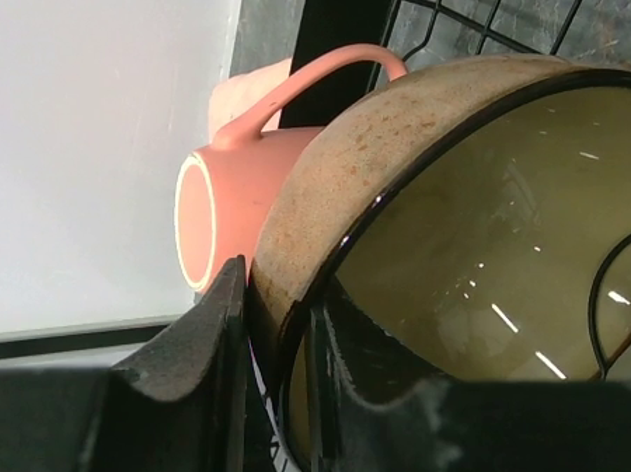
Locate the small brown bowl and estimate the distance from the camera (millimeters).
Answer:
(477, 241), 190 millimeters

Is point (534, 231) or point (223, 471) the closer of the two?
point (223, 471)

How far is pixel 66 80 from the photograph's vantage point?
0.527 metres

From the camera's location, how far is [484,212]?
18.5 centimetres

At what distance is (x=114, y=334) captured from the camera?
0.317 metres

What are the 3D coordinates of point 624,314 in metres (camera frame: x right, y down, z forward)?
(0.096, 0.024, 0.177)

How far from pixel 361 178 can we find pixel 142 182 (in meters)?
0.562

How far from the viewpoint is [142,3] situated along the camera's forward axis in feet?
1.681

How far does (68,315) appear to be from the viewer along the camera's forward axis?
69.8 centimetres

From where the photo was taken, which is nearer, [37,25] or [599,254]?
[599,254]

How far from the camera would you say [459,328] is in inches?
7.58

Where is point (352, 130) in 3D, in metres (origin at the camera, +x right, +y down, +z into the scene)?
(0.008, -0.023, 0.121)

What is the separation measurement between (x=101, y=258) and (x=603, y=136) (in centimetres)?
61.9

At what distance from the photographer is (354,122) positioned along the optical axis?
123mm

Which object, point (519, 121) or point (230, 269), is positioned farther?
point (519, 121)

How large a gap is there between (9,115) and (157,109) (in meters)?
0.148

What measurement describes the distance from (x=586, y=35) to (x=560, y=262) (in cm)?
8.9

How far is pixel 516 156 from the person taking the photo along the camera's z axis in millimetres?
172
